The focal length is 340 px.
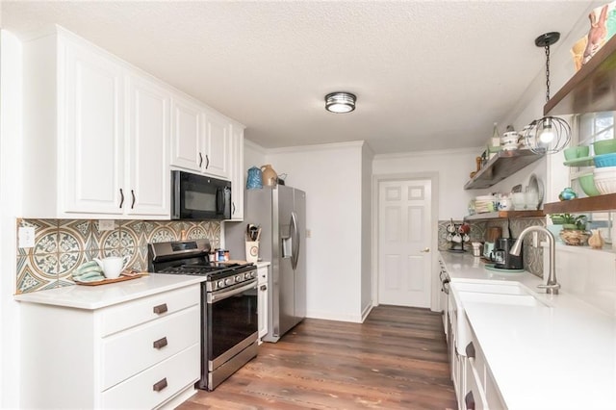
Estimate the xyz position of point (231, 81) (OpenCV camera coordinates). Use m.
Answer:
(-0.55, -0.89, 2.45)

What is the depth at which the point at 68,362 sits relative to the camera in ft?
5.93

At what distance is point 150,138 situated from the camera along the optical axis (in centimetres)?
243

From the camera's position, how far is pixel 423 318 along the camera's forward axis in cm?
447

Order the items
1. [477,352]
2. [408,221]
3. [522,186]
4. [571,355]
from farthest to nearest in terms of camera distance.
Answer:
1. [408,221]
2. [522,186]
3. [477,352]
4. [571,355]

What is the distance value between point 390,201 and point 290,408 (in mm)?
3483

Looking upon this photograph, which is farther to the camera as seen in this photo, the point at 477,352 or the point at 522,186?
the point at 522,186

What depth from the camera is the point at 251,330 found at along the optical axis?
10.2ft

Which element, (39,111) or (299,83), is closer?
(39,111)

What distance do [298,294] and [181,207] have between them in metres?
2.07

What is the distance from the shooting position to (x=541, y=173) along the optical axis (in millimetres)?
2463

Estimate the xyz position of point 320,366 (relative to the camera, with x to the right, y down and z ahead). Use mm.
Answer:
(114, 1413, 2980)

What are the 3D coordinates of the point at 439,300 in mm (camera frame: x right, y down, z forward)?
(1840, 1341, 4762)

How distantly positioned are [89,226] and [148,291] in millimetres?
695

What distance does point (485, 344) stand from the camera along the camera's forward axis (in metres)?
1.14

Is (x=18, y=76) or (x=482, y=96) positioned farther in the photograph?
(x=482, y=96)

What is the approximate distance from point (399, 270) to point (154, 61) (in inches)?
167

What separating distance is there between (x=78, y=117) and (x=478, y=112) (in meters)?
3.13

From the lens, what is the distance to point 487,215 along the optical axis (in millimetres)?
2969

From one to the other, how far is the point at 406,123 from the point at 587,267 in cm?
217

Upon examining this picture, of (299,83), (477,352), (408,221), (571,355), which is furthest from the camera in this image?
(408,221)

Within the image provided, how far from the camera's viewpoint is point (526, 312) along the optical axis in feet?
5.09

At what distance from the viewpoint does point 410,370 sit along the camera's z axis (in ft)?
9.50
